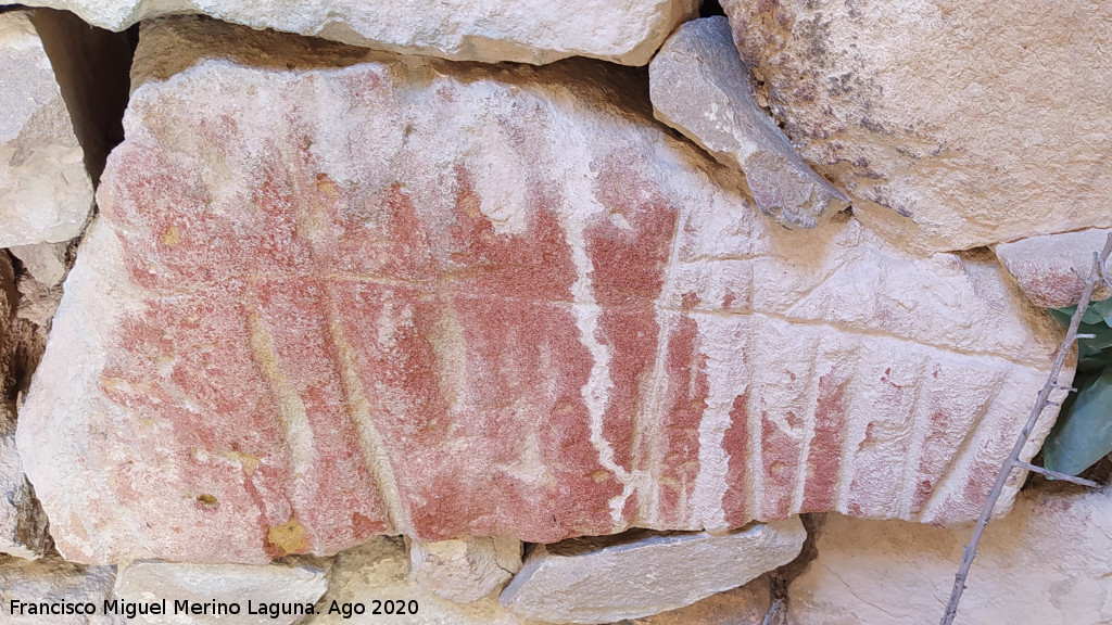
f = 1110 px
length the reddish stone at pixel (487, 331) please
Roughly is fine. Reply in plain English.
It measures roughly 17 in.
Checking: how far is the reddish stone at pixel (487, 331) from my camera right now? Roughly is fine. Reply in plain English.
That's 20 in.
